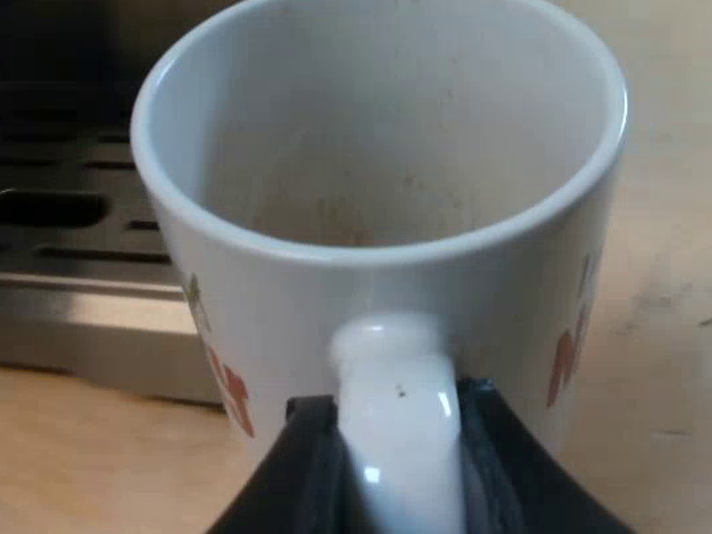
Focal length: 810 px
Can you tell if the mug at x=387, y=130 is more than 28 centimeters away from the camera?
No

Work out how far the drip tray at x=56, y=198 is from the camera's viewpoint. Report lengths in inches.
13.5 inches

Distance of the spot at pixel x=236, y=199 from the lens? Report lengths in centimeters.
17.2 centimeters

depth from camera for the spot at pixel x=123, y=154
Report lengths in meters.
0.351 meters

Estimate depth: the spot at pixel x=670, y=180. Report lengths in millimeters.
363 millimeters

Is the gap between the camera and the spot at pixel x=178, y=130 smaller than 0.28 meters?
Yes

